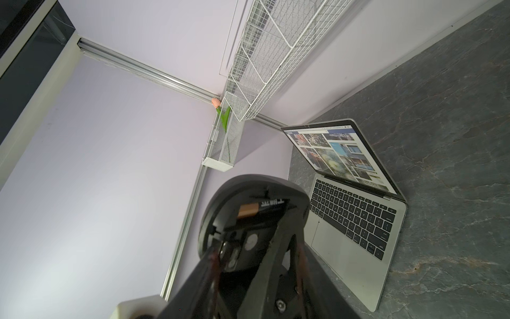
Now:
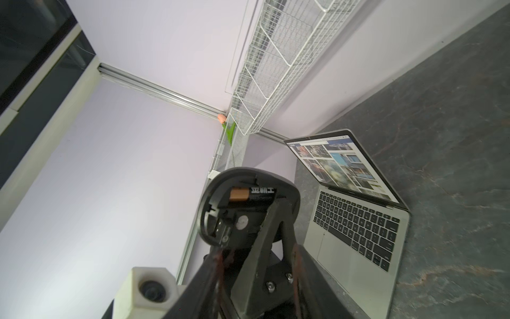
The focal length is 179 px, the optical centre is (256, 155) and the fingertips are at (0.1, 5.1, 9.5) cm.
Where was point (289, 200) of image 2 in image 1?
[300, 210]
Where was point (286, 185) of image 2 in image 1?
[297, 194]
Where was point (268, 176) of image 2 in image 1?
[279, 185]
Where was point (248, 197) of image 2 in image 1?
[257, 211]
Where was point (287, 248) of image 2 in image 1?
[294, 257]
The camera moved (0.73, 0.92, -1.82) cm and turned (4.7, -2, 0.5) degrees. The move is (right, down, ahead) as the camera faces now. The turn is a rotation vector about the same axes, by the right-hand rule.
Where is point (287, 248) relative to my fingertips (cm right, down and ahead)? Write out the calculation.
Match in image 1: (294, 257)
Lens distortion: small
With the camera's turn undone = (294, 257) rotated by (-4.7, 2, -0.5) degrees = (304, 278)
Disparity in y = 278 − 248 = 30 px
Pixels from centre = 278 − 155 = 123 px
Depth = (focal length × move down − pixels from centre × move ahead) ÷ disparity = (179 × 0.92 − 123 × (-1.82)) ÷ 30 = (164.68 − (-223.86)) ÷ 30 = 388.54 ÷ 30 = 13.0 cm
Right of the camera ≈ 2.2 cm
Down from the camera ≈ 6.3 cm
From the fingertips = (right, down, depth) − fingertips = (2.2, 6.3, 13.0) − (0.1, 5.1, 9.5) = (2.1, 1.2, 3.5) cm
Is that point where the fingertips would close? no
